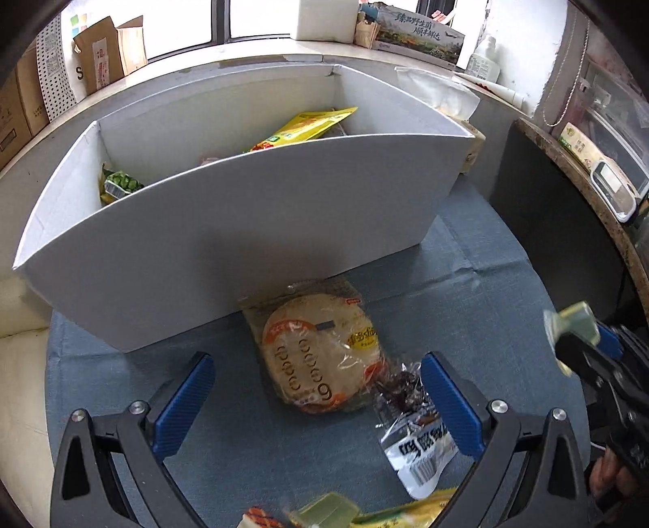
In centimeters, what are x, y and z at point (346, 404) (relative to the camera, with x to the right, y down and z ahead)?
(1.6, 7.6, 14.0)

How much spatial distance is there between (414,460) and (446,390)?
6.6 cm

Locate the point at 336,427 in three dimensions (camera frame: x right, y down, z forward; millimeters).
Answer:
(11, 94, 140)

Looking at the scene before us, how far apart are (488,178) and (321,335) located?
65.2 centimetres

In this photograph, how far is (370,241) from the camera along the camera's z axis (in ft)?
0.588

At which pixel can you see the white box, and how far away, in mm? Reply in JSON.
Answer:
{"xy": [243, 228], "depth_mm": 112}

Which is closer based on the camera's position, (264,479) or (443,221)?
(264,479)

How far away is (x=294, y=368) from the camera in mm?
141

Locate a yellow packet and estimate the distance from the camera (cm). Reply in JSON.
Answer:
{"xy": [308, 126], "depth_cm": 20.0}

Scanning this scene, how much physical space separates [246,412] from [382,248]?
15.8 centimetres

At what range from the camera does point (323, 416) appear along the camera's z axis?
0.472ft

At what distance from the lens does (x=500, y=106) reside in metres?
0.323

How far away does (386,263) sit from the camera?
0.210m

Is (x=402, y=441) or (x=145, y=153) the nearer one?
(x=402, y=441)

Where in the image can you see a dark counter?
(588, 195)

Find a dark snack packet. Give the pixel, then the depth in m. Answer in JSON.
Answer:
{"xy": [414, 431], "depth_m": 0.121}

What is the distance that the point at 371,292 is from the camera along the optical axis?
19.4 centimetres

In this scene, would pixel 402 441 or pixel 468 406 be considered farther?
pixel 402 441

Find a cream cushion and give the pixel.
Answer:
[20,386]

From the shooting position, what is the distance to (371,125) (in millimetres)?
217

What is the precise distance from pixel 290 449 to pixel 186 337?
0.350 ft

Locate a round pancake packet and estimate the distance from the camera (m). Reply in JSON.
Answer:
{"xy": [321, 353], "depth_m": 0.146}

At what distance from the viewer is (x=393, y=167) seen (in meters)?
0.122
